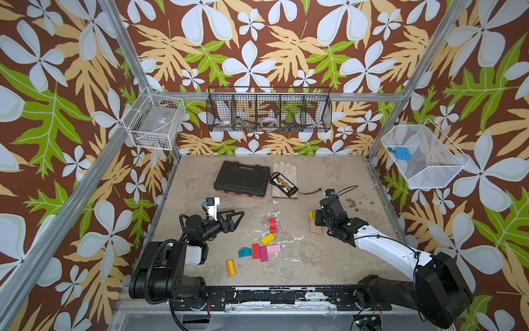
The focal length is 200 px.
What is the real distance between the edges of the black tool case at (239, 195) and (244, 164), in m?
0.196
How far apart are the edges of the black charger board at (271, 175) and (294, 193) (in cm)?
16.1
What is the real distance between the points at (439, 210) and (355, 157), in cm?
55.0
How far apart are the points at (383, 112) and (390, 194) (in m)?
0.434
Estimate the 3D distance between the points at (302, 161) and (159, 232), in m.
0.843
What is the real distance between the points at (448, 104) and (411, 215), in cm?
47.7
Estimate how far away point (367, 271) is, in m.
0.827
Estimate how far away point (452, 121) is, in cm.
71.5
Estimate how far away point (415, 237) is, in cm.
90.2
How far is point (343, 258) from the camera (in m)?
0.859
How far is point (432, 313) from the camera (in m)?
0.426
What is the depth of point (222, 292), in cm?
77.7
